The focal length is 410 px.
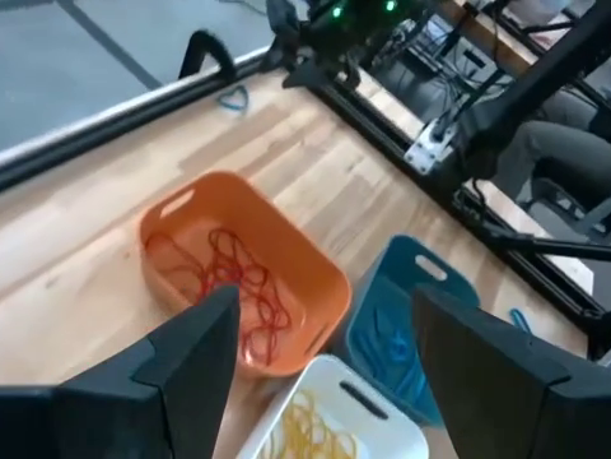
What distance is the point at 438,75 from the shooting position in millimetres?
2708

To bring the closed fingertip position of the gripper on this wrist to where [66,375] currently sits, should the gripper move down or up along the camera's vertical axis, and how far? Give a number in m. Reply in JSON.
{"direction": "down", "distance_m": 0.107}

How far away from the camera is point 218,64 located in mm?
643

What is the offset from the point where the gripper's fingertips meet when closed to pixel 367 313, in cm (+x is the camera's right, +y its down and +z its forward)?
(7.2, 8.7, 42.3)

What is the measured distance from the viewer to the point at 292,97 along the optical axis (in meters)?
0.72

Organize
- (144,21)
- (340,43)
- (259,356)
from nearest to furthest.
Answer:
(259,356) → (340,43) → (144,21)

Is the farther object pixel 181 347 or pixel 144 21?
pixel 144 21

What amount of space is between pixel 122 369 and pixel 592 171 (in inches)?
85.10

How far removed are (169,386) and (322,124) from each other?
69.5cm

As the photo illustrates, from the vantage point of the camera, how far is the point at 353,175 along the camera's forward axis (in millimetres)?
679

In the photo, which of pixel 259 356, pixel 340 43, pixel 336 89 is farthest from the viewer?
pixel 336 89

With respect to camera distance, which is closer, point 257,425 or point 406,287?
point 257,425

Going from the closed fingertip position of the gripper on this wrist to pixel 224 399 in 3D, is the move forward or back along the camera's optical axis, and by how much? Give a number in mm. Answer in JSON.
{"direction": "back", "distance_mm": 19}

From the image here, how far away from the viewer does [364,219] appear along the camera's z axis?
631 millimetres

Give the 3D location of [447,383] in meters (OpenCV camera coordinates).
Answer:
(0.030, 0.033, 0.088)

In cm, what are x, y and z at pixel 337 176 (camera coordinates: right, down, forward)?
(5.1, -8.4, 66.0)

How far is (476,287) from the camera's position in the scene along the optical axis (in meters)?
0.66

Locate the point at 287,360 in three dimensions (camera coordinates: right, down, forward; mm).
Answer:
(-20, 140, 440)

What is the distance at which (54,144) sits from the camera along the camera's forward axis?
450mm

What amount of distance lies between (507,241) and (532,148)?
1.41 meters

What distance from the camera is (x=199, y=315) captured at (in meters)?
0.08

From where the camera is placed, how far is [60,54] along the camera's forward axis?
1722 mm

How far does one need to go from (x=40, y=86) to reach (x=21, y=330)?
5.270 feet

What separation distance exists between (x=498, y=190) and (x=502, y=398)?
852 millimetres

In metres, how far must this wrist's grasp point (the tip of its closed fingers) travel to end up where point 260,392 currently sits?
0.34

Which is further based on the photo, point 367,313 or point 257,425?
point 367,313

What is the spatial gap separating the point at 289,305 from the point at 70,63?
5.804 ft
